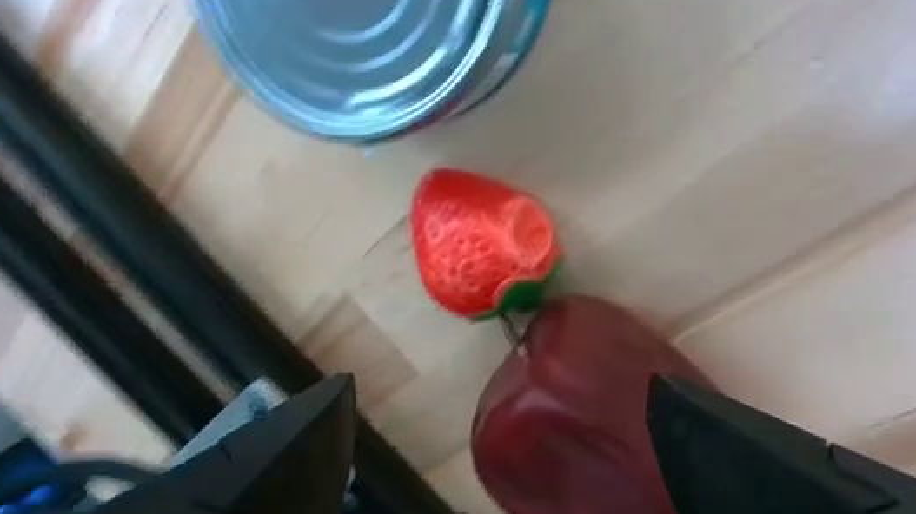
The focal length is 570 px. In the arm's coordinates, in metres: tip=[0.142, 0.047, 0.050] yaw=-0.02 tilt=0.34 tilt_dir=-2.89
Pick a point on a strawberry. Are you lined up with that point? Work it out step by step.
Strawberry: pixel (480, 226)
Going straight down, the gripper lands at: (558, 275)
Gap right in the image ~ -0.021 m
Gap up in the image ~ 0.016 m
Image right, in the arm's axes = (cos(yaw), sin(yaw)) = (cos(-0.02), sin(-0.02)) = (1.000, -0.020)
Image up, in the arm's axes = (-sin(yaw), cos(yaw)) = (0.020, 1.000)
Move = gap right * image right + gap up * image up = -0.021 * (1.000, -0.020) + 0.016 * (0.020, 1.000) = (-0.021, 0.016) m
Target = tip + move = (0.142, 0.047) + (-0.021, 0.016) = (0.121, 0.063) m
Distance to move = sqrt((-0.021)**2 + 0.016**2) = 0.026 m
Lined up (within 0.02 m)? 0.026 >= 0.02, so no
